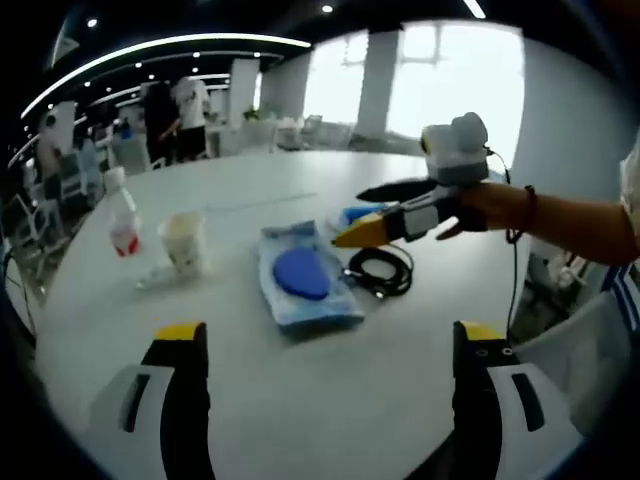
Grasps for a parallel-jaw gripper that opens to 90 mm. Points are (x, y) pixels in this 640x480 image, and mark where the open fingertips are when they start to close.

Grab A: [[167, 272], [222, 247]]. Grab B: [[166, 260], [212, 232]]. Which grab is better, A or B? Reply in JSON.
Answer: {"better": "B", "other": "slips"}

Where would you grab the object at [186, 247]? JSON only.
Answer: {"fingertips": [[157, 250], [212, 232]]}

